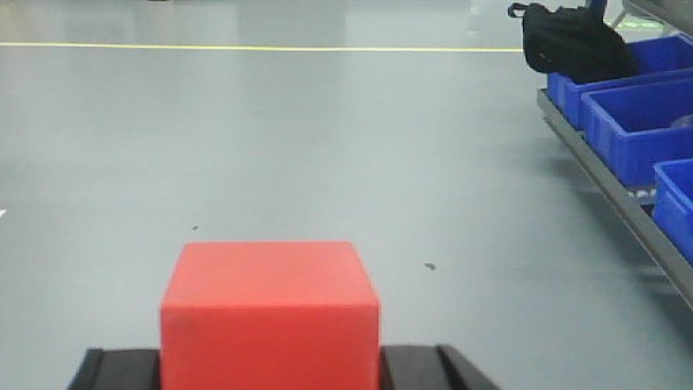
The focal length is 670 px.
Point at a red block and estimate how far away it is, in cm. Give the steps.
Location: (270, 356)
Opposite edges: (161, 369), (377, 369)
Apparent size = 377 − 161 = 216 px
Actual size ≈ 3.4 cm
Depth = focal length × actual size / apparent size = 670 × 3.4 / 216 = 10.5 cm
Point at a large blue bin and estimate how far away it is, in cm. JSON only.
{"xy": [644, 113], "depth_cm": 204.5}
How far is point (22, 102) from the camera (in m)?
3.123
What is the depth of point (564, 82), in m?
2.192
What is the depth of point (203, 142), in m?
2.679
